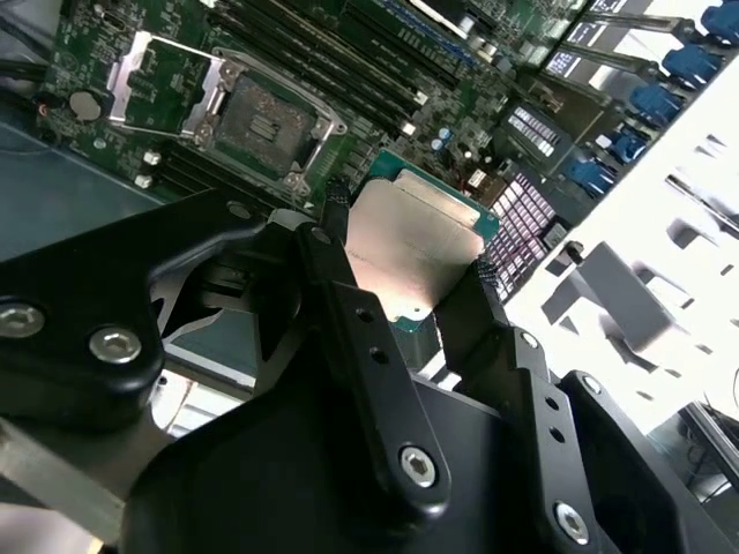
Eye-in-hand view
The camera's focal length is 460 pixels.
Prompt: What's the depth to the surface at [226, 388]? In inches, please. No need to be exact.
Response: About 10 in.

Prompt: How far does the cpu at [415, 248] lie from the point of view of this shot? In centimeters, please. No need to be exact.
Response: Around 14 cm.

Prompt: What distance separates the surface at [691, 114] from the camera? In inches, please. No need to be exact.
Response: Depth: 7 in.

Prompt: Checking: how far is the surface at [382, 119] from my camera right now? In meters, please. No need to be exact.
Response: I'd estimate 0.33 m.

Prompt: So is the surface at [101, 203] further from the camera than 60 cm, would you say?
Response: Nope

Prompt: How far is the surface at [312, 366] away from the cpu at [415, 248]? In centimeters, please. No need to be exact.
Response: Close to 7 cm.

